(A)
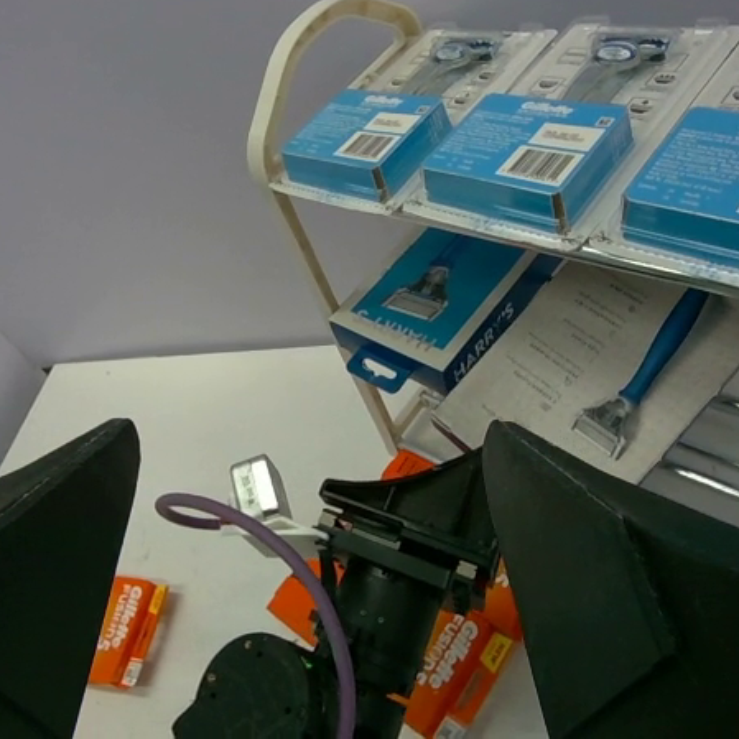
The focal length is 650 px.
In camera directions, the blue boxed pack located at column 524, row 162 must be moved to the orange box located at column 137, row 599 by 0.277 m left, 0.344 m down and 0.326 m forward.
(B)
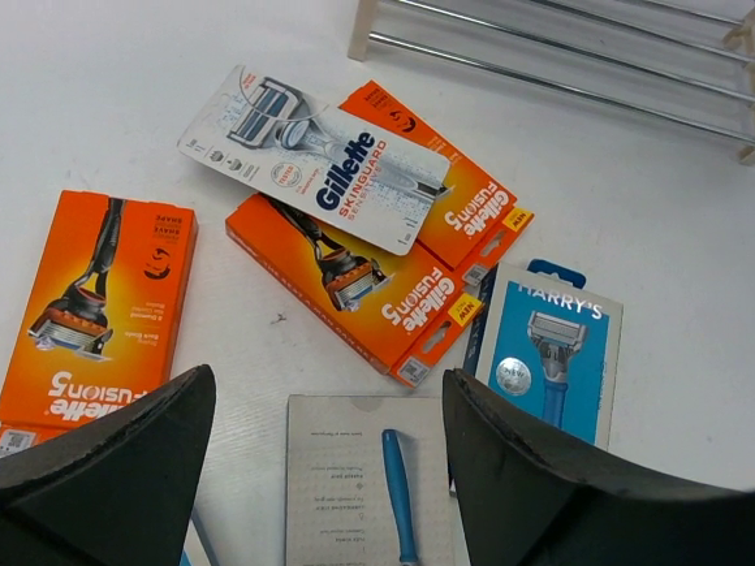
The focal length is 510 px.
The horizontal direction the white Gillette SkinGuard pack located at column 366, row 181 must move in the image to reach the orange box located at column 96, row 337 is left.
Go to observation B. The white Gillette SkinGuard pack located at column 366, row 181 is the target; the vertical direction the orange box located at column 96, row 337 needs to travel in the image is up.
